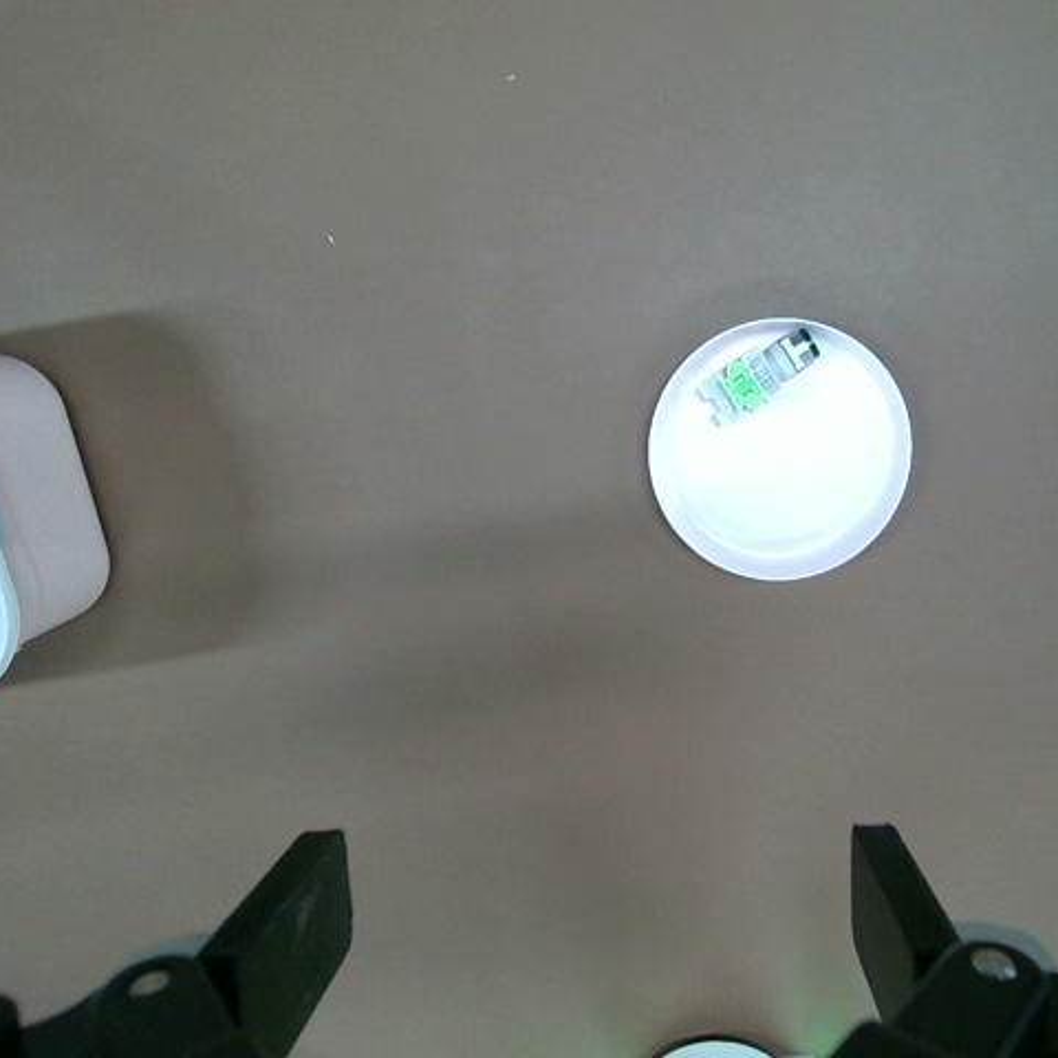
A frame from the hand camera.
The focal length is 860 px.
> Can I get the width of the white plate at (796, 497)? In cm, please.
18.5
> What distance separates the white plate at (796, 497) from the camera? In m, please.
0.617
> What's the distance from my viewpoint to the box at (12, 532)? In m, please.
0.526
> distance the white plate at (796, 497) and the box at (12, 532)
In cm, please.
51.1
